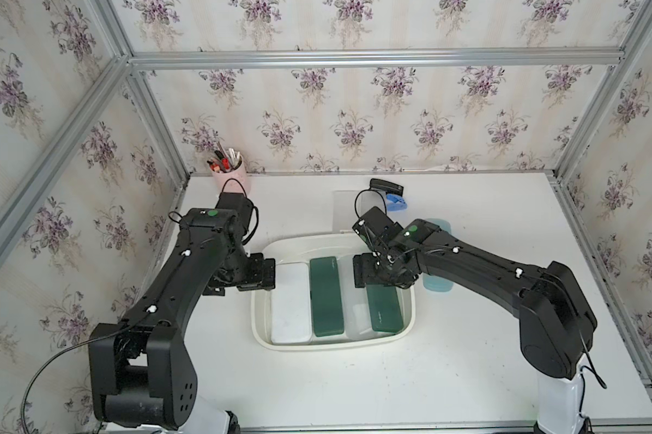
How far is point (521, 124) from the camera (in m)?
1.160
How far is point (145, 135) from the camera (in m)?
1.079
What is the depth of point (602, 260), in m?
1.097
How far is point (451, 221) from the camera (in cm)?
109.6
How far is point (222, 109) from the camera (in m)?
1.088
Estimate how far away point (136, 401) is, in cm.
44.0
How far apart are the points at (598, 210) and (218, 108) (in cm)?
109.0
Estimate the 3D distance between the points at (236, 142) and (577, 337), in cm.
99.4
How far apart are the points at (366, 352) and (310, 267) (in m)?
0.246
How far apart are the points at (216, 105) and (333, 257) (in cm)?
52.2
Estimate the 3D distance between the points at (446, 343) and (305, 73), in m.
0.743
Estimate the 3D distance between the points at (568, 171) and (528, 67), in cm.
39.3
